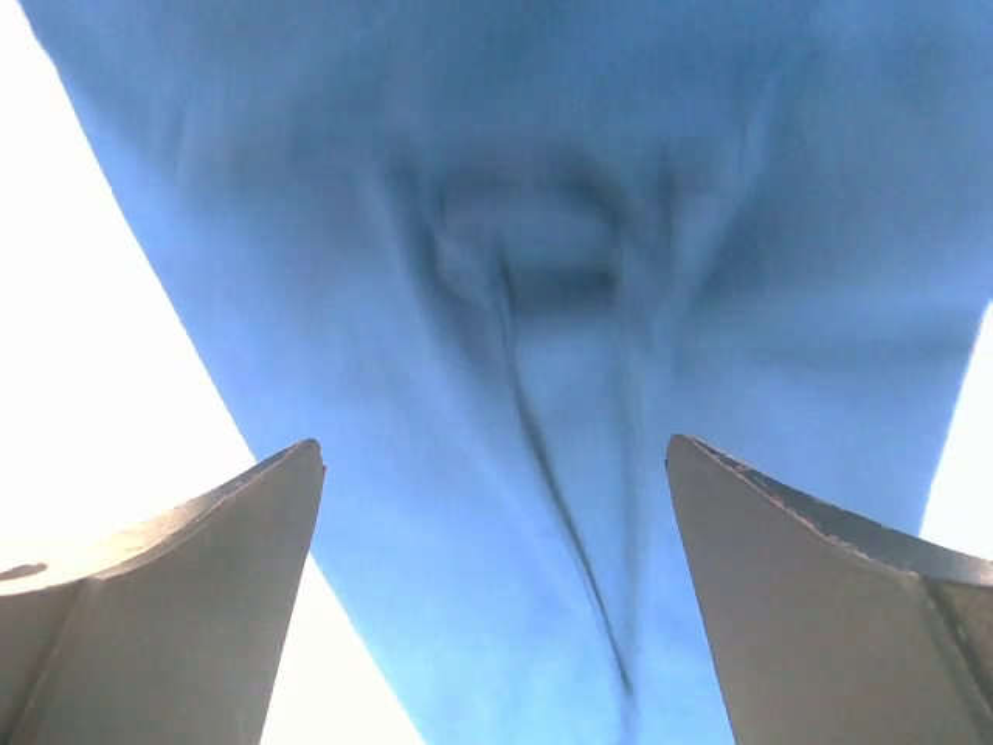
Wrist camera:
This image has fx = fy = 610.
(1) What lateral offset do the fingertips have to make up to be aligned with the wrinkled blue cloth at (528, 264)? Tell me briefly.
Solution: Estimate: 0.010 m to the right.
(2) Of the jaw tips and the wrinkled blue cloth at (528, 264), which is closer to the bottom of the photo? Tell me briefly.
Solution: The jaw tips are closer to the bottom edge than the wrinkled blue cloth at (528, 264).
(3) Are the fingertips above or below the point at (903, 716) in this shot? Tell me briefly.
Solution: In the shot, the fingertips are above the point at (903, 716).
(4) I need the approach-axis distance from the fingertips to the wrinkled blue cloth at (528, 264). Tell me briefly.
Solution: Approx. 0.050 m.
